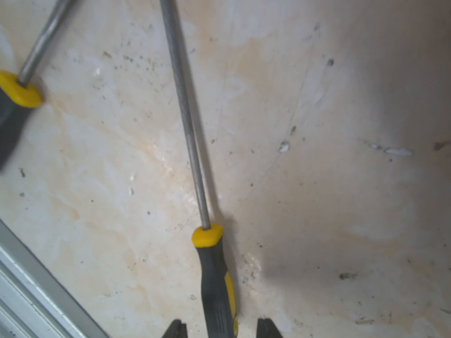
What's the left-right separation from the fingertips to the shaft located at (174, 42) in centimeters?

2.0cm left

After going 8.5cm forward, am I still short of the shaft located at (174, 42)?
[A] Yes
[B] No

[B]

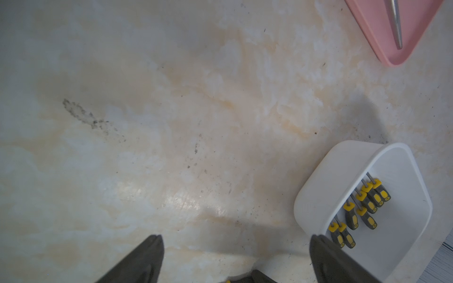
What's the left-right separation from the fingertips to the white storage box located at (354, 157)?
[A] 14.8cm left
[B] 14.8cm right

[B]

After going 19cm forward, am I still short of the white storage box?
[A] No
[B] Yes

[A]

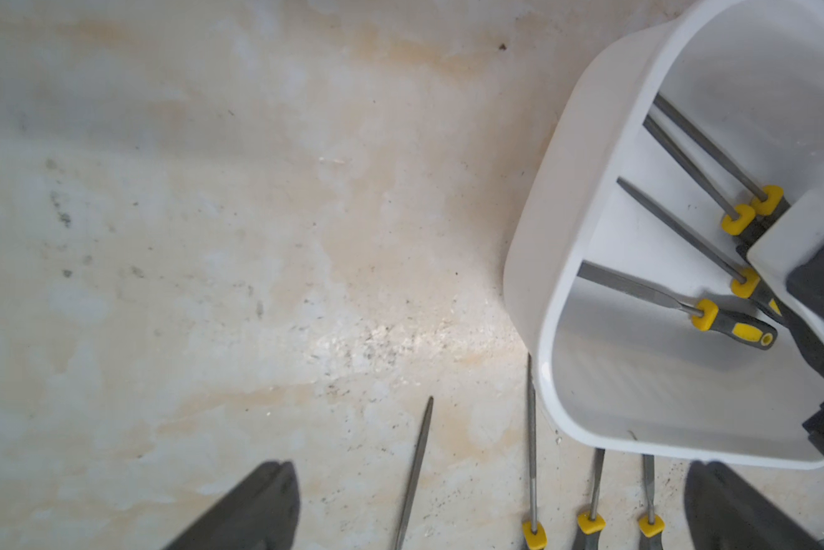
What's the left-right separation from the fingertips to the white storage box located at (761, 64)?
[A] 12.1cm left
[B] 12.1cm right

[B]

After going 17cm forward, am I still short of the white storage box?
[A] No
[B] Yes

[A]

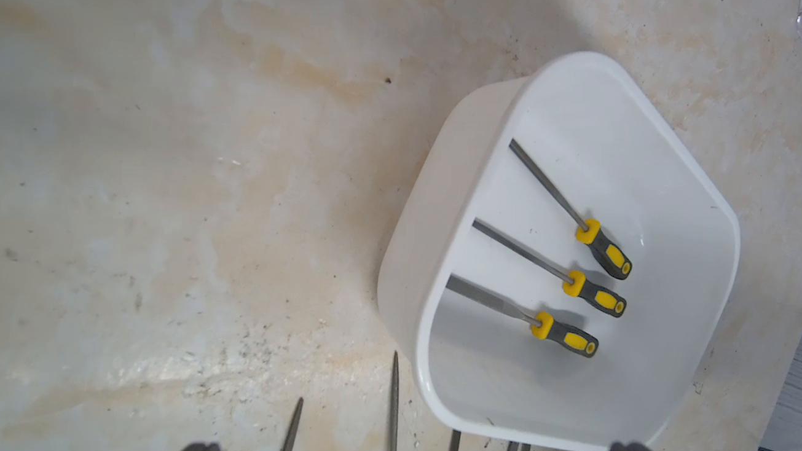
What's the left-right separation from the fingertips to the white storage box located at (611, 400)?
[A] 15.2cm right
[B] 15.2cm left

[A]

After going 20cm forward, am I still short of the white storage box?
[A] Yes
[B] No

[B]

